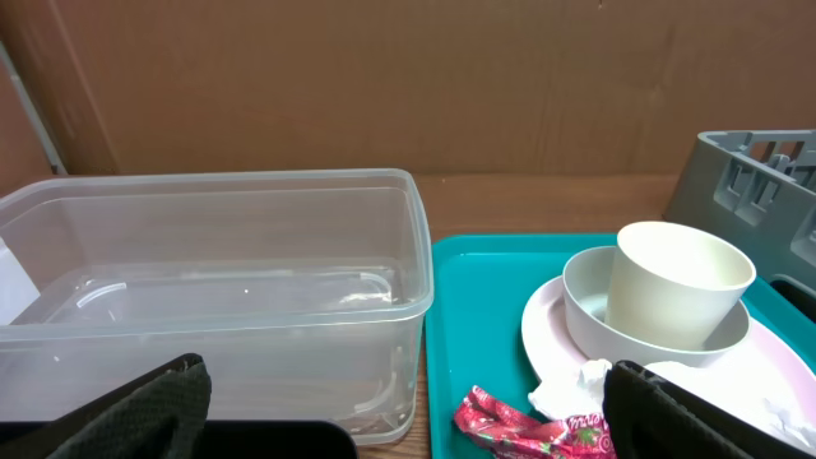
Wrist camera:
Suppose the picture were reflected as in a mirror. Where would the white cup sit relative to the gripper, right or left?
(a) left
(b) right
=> a
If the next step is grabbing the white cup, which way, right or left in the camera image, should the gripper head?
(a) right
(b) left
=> a
